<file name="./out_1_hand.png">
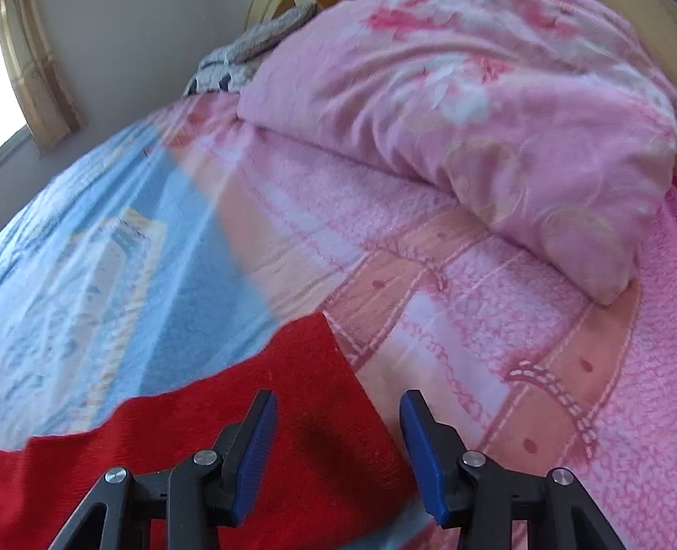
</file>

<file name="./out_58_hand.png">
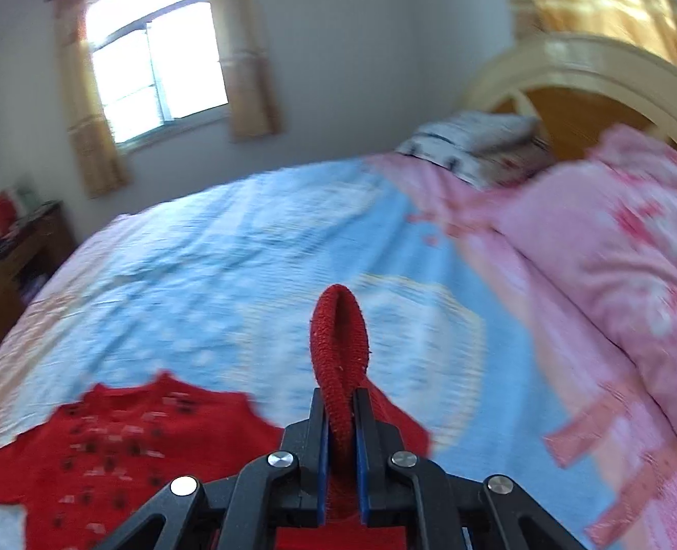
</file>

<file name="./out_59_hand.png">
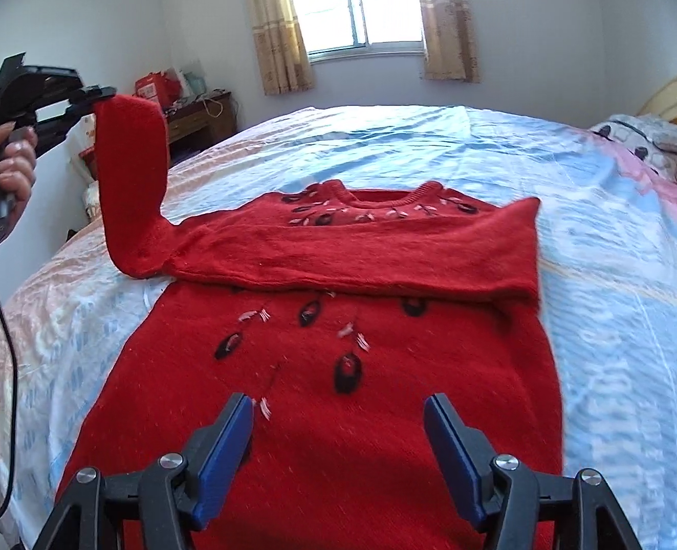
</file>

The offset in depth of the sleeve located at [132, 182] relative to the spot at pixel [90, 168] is -130.0 centimeters.
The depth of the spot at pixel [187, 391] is 19.7 centimeters.
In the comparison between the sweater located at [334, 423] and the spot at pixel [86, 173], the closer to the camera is the sweater located at [334, 423].
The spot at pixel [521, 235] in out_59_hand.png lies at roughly 25.5 centimeters from the camera.
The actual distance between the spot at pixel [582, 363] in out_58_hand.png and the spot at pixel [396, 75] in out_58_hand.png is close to 209.2 centimeters.
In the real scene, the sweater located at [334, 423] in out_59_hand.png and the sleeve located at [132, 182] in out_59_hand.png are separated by 34.1 centimeters, point to point.
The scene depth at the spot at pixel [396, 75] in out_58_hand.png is 180.1 centimeters.
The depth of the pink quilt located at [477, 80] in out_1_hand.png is 18.4 centimeters.
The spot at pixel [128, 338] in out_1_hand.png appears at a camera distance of 18.9 centimeters.
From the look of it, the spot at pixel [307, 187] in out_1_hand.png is 27.5 centimeters from the camera.
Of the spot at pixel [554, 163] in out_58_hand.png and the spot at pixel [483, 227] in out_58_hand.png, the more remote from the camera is the spot at pixel [554, 163] in out_58_hand.png.
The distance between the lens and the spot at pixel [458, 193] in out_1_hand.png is 21.2 centimeters.
